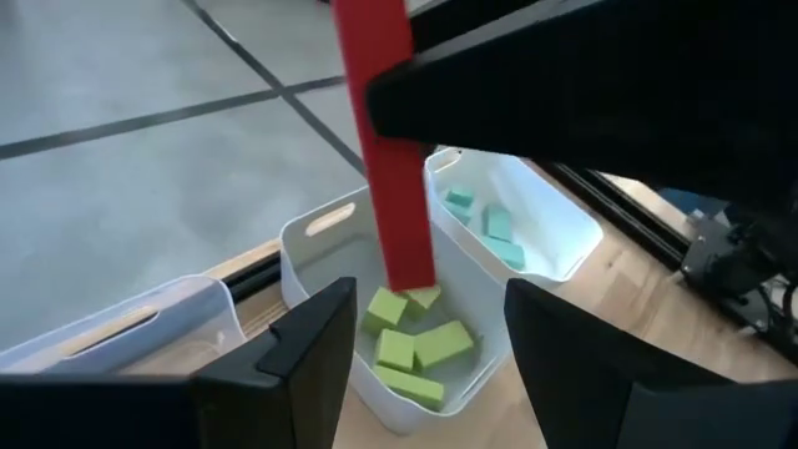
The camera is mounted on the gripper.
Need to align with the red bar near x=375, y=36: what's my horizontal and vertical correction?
Slide 0.015 m to the left and 0.064 m up.
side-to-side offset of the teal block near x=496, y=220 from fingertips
I'd say 0.112 m to the right.
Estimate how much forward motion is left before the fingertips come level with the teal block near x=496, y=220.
Close to 0.400 m.
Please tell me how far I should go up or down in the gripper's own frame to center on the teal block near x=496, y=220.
The up/down offset of the teal block near x=496, y=220 from the tool axis, in the gripper's frame, is 0.114 m down.
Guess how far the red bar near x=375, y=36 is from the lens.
Roughly 0.083 m from the viewpoint.
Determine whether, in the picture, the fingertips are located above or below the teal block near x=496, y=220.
In the picture, the fingertips are below the teal block near x=496, y=220.
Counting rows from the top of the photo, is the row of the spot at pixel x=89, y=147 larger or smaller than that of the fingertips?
The row number is smaller for the spot at pixel x=89, y=147.
